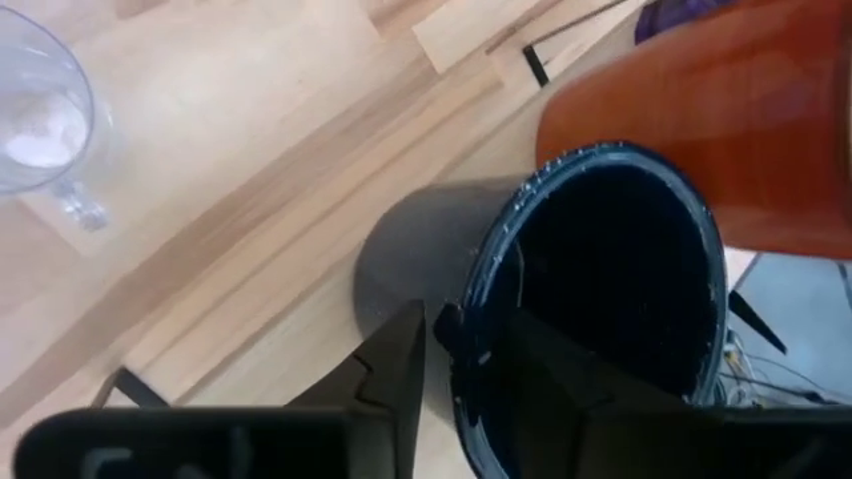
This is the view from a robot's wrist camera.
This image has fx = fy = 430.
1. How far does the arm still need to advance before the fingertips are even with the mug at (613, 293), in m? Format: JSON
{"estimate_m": 0.040}
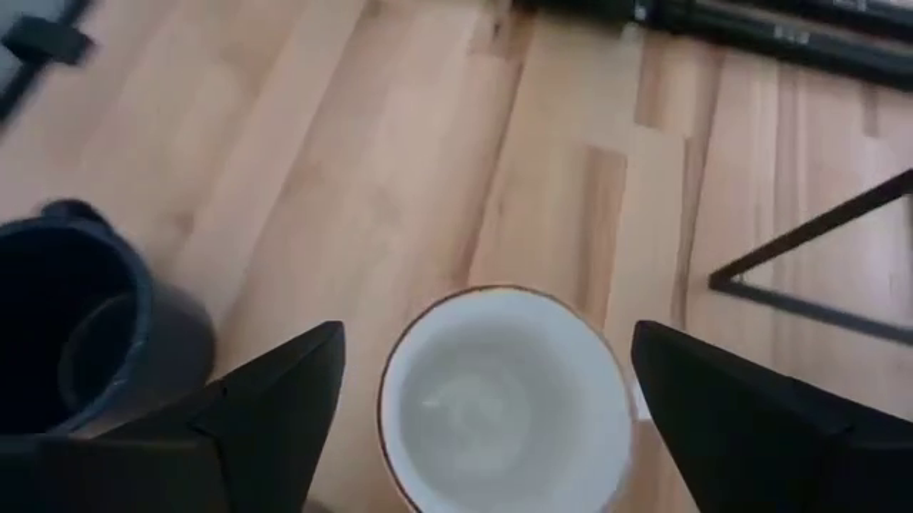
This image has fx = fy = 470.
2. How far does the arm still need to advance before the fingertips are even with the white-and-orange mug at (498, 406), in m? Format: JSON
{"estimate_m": 0.041}
